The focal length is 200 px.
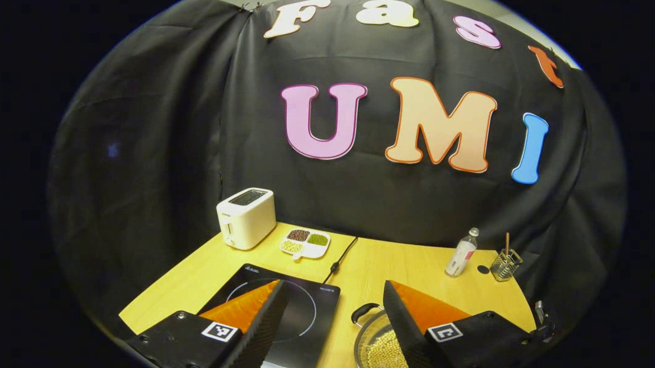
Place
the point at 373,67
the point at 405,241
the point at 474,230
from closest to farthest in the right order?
1. the point at 474,230
2. the point at 373,67
3. the point at 405,241

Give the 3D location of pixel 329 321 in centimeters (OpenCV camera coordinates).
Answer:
(0.0, 31.3, 30.5)

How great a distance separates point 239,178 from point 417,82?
77.4cm

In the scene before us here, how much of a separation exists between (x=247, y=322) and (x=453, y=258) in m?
0.591

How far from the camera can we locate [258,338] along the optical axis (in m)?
0.068

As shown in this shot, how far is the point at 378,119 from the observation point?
1.835ft

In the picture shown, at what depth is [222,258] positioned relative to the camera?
52.1 centimetres

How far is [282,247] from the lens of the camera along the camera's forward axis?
604 mm

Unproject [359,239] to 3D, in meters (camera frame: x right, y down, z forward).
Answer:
(0.117, 0.235, 0.696)

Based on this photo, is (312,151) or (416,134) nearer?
(416,134)

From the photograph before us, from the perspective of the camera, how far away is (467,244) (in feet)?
1.374

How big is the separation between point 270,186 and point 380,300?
591mm

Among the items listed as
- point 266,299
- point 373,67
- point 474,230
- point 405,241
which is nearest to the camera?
point 266,299

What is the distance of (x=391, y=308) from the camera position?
0.107 m

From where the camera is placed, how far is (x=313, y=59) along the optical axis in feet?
1.858

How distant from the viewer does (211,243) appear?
590 millimetres

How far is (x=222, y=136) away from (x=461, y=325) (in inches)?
36.08

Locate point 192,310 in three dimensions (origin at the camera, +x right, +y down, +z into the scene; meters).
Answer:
(-0.336, 0.334, 0.290)

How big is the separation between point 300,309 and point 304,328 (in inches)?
2.23

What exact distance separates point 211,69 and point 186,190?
0.585 metres

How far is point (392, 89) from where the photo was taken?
0.516 meters

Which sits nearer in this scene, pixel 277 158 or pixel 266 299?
pixel 266 299

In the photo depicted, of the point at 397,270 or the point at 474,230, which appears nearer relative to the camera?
the point at 474,230
